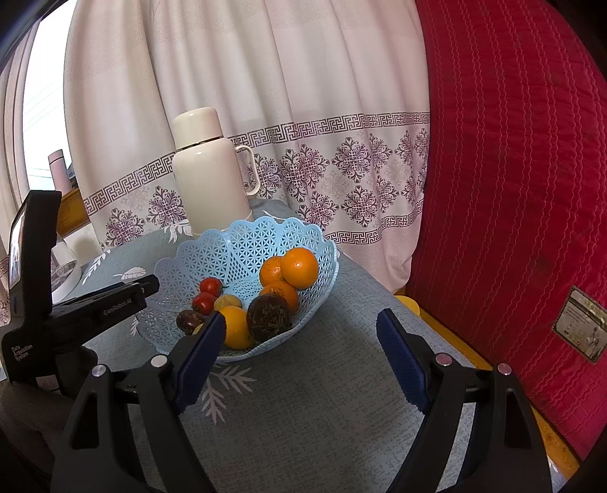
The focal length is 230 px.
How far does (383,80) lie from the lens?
2.028 feet

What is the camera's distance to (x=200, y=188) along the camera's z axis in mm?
352

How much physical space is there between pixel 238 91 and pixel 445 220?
88.9 centimetres

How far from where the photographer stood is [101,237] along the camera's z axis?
0.476 m

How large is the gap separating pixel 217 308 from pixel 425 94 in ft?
3.449

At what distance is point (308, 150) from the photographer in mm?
682

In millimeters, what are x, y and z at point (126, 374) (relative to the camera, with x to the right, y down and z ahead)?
(-63, 45, 57)

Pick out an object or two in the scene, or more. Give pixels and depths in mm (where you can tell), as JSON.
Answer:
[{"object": "cream thermos jug", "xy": [211, 175], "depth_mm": 348}, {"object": "red quilted cushion", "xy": [512, 190]}, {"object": "small yellow fruit", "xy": [408, 302]}, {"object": "light blue lattice fruit basket", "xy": [243, 243], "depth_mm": 311}]

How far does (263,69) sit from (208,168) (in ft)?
1.187

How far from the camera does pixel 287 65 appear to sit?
526 millimetres

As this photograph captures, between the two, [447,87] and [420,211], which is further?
[420,211]

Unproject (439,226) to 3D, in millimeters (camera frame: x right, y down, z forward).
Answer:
(589, -104, 874)

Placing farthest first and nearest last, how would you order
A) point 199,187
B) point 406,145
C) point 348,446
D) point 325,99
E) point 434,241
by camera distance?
point 434,241, point 406,145, point 325,99, point 199,187, point 348,446

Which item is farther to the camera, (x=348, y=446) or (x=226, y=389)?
(x=226, y=389)

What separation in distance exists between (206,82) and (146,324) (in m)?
0.597

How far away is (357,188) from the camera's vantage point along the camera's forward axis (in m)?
0.728

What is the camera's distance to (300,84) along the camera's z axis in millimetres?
569

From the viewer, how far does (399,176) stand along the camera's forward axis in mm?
789
